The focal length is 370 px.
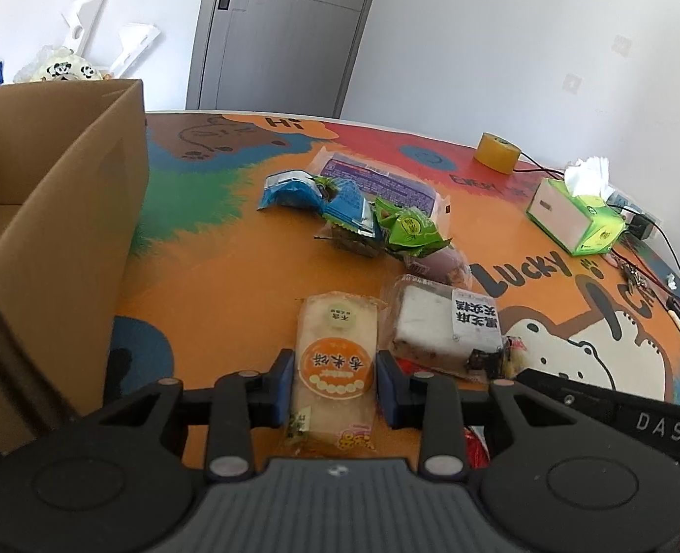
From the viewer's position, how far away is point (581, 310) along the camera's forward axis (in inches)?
11.58

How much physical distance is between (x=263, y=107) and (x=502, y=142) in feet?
5.007

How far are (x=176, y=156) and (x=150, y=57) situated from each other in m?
1.552

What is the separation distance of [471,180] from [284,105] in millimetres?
1632

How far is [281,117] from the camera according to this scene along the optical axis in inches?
19.86

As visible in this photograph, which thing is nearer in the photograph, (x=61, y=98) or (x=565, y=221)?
(x=61, y=98)

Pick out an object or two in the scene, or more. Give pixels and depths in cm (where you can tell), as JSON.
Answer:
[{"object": "green packet", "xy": [409, 228], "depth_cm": 22.1}, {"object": "red wrapper", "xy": [476, 445]}, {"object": "open cardboard box", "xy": [46, 218], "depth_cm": 7.6}, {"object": "round orange label", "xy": [336, 351], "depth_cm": 14.5}, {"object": "charger", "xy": [636, 228], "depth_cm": 55.6}, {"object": "green tissue box", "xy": [576, 218], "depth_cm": 37.1}]

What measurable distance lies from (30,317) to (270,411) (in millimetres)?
71

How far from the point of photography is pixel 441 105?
4.054 ft

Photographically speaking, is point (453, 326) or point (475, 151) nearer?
point (453, 326)

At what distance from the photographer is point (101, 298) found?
126 mm

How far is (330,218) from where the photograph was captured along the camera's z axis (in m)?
0.223

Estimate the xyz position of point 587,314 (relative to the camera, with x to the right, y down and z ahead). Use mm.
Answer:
(237, 37, 293)

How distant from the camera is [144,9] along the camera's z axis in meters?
1.168

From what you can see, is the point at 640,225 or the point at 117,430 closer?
the point at 117,430

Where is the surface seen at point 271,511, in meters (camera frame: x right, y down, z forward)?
(-0.011, 0.037, 0.048)

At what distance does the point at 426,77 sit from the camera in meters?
1.284

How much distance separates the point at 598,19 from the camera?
603 mm
